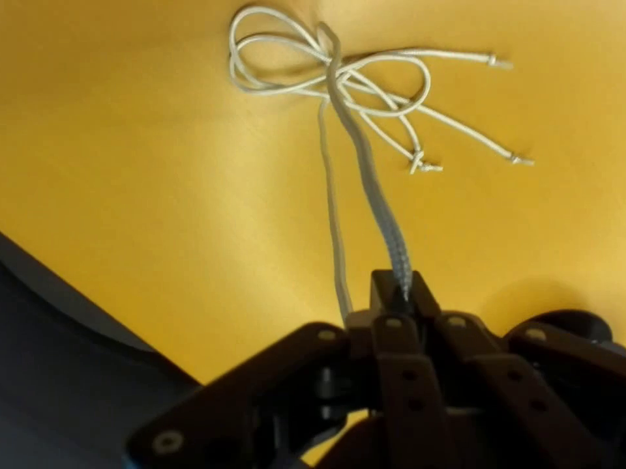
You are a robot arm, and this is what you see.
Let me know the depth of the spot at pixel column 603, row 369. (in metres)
Roughly 0.107 m from the viewpoint.

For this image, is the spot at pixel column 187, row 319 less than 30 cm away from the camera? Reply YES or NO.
NO

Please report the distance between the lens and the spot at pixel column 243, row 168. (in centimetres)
56.9 cm, roughly.

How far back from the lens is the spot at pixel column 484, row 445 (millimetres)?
Looks like 87 mm.

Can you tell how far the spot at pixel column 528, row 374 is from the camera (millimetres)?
I'd say 97 mm.

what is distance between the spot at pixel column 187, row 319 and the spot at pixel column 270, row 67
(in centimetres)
Just about 38.5 cm.

